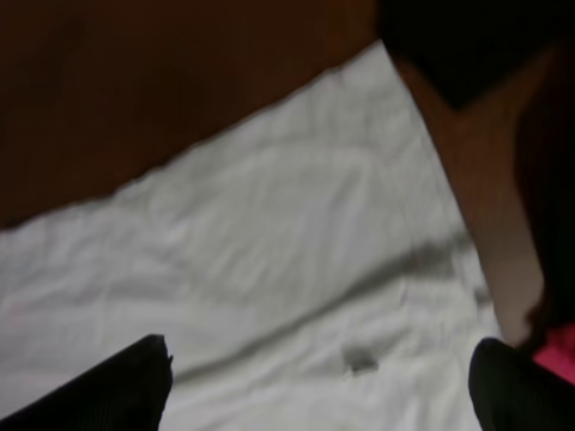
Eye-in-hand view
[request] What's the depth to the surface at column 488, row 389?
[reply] About 8.3 cm.
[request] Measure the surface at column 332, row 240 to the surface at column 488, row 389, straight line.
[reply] About 16.9 cm.
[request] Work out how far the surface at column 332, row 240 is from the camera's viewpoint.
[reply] About 24.9 cm.
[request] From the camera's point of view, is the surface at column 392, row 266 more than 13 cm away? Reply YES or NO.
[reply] YES.
